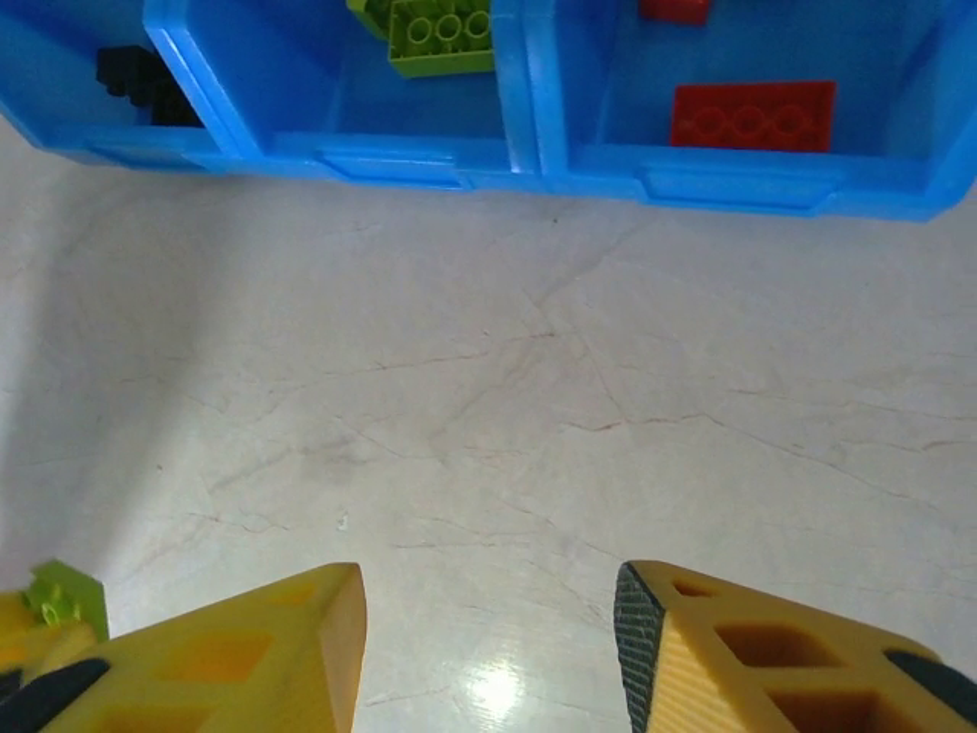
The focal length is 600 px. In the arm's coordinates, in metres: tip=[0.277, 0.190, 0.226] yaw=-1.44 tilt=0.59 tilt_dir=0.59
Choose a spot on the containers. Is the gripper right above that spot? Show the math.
Containers: pixel (397, 161)
Spot straight below the gripper: (612, 464)
Gap right in the picture ≈ -0.088 m
Gap up in the picture ≈ 0.143 m
Picture right, in the arm's axes = (cos(yaw), sin(yaw)) = (cos(-1.44), sin(-1.44)) = (0.130, -0.991)
Picture up, in the arm's axes = (-sin(yaw), cos(yaw)) = (0.991, 0.130)
Move = gap right × picture right + gap up × picture up = -0.088 × (0.130, -0.991) + 0.143 × (0.991, 0.130) = (0.130, 0.106) m
Goal = tip + move = (0.277, 0.190) + (0.130, 0.106) = (0.407, 0.296) m
Length of the move = √(0.130² + 0.106²) = 0.168 m
Lined up (within 0.02 m)? 0.168 ≥ 0.02, so no
